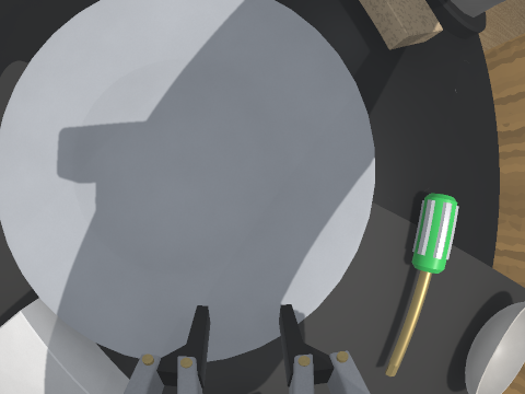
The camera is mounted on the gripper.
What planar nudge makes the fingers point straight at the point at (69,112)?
Left: 9.6cm, up: 9.0cm
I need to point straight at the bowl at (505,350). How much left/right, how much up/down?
Right: 28.6cm, down: 12.4cm
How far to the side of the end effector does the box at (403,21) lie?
Right: 10.4cm
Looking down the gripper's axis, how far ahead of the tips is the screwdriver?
2.3cm
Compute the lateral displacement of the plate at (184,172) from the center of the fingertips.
Left: 3.0cm
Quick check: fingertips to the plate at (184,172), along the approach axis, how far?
4.5cm
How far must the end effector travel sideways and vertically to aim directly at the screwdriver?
Right: 11.3cm, up: 0.6cm
